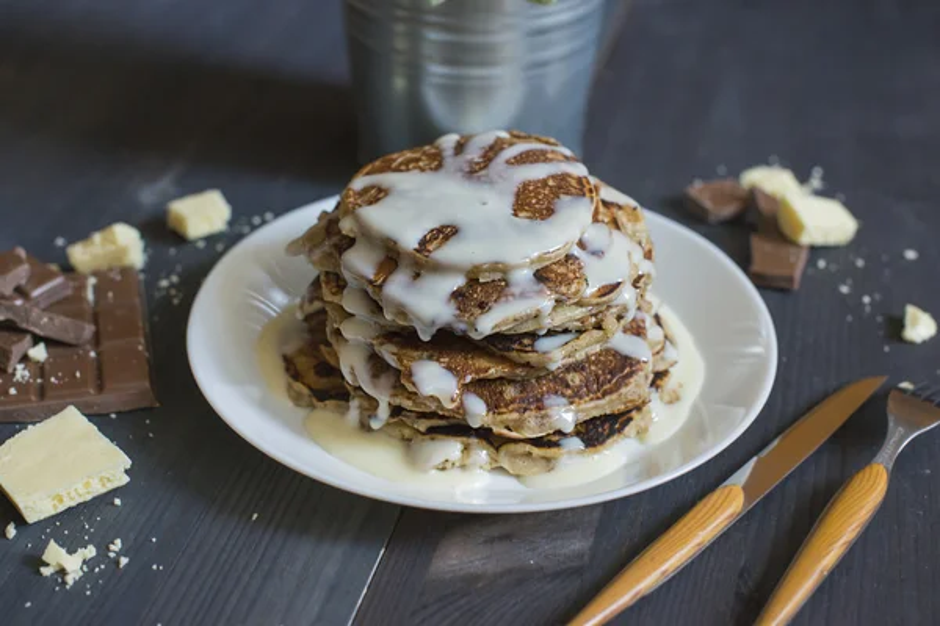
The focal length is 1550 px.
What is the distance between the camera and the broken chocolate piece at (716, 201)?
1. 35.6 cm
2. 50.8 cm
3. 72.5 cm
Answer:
3.
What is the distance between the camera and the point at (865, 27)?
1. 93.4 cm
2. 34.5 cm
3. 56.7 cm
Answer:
1.
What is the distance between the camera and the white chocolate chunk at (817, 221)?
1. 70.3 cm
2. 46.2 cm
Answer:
1.
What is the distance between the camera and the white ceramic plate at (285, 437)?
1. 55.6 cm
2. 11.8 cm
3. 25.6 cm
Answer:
1.
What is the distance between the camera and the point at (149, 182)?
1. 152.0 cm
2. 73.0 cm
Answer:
2.
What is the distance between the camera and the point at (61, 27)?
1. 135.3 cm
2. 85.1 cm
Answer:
2.
